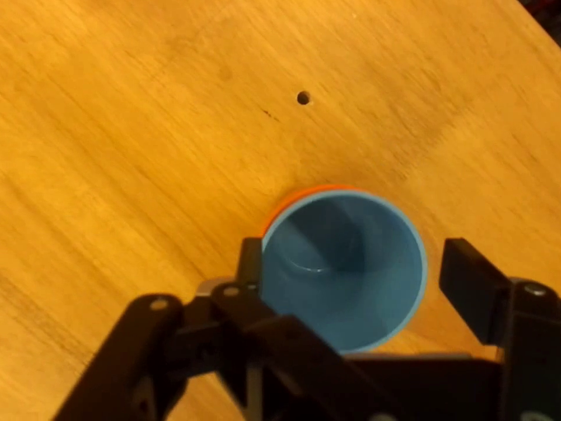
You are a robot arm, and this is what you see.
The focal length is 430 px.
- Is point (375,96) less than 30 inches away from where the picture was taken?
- Yes.
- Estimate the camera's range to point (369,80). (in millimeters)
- Somewhere near 308 millimeters.
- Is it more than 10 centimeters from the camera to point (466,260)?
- Yes.
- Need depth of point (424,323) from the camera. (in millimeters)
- 319 millimeters.
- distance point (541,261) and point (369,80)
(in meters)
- 0.185 meters
